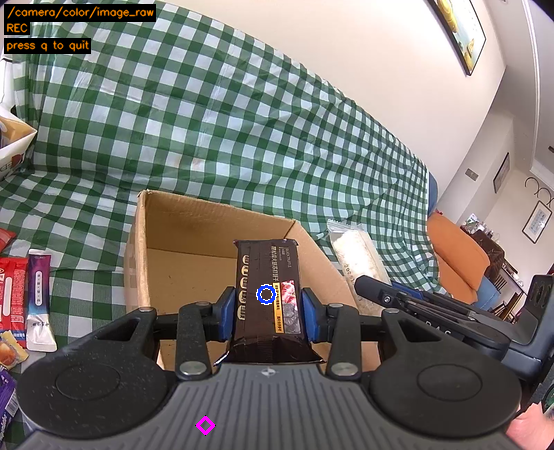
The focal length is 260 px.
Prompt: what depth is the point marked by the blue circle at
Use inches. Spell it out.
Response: Five inches.

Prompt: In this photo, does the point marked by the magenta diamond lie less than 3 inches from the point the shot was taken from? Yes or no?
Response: Yes.

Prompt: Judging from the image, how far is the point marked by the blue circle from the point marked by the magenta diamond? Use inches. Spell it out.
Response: Three inches.

